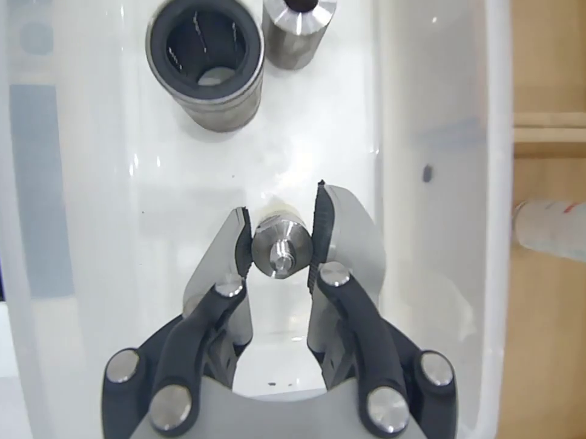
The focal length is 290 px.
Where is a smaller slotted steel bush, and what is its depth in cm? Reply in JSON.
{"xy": [297, 21], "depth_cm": 14.6}
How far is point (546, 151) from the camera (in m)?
0.188
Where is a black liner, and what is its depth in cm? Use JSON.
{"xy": [207, 72], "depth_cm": 18.9}
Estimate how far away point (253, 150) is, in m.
0.199
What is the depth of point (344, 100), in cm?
20.3
